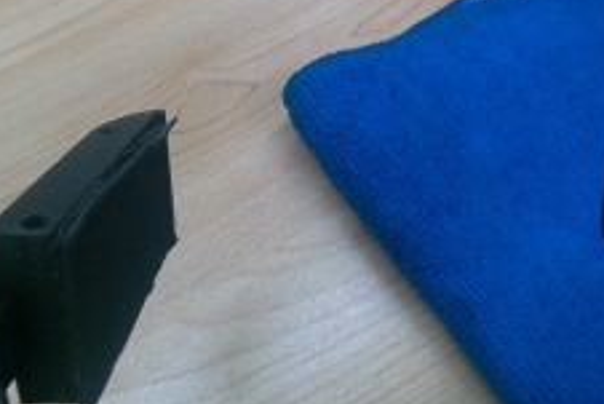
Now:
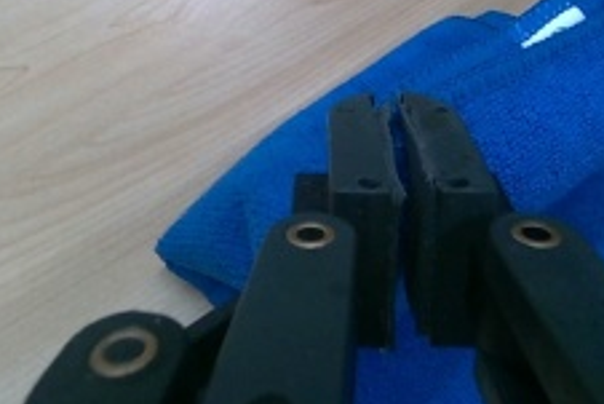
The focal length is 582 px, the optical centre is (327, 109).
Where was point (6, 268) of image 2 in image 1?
[259, 379]
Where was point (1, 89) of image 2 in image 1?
[228, 113]
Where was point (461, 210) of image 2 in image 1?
on the gripper
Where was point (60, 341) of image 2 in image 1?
out of view
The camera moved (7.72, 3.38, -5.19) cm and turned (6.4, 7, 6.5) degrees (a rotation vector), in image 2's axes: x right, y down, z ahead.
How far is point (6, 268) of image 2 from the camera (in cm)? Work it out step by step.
Match in image 1: (259, 379)
Lens distortion: small
With the camera's turn undone = (259, 379) rotated by (-6.4, -7, -6.5) degrees = (217, 480)
Disparity in y = 480 - 268 = 212 px
Pixels from centre = 480 - 109 = 371 px
Depth = (focal length * move down - pixels from centre * move ahead) / disparity = (582 * 3.38 - 371 * (-5.19)) / 212 = (1967.16 - (-1925.49)) / 212 = 3892.65 / 212 = 18.4 cm
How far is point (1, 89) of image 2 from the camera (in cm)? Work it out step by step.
Match in image 1: (228, 113)
Lens distortion: small
With the camera's turn undone = (228, 113) rotated by (-6.4, -7, -6.5) degrees = (157, 195)
Disparity in x = 157 - 1 = 156 px
Pixels from centre = 157 - 327 = -170 px
Depth = (focal length * move right - pixels from centre * move ahead) / disparity = (582 * 7.72 - (-170) * (-5.19)) / 156 = (4493.04 - 882.3) / 156 = 3610.74 / 156 = 23.1 cm
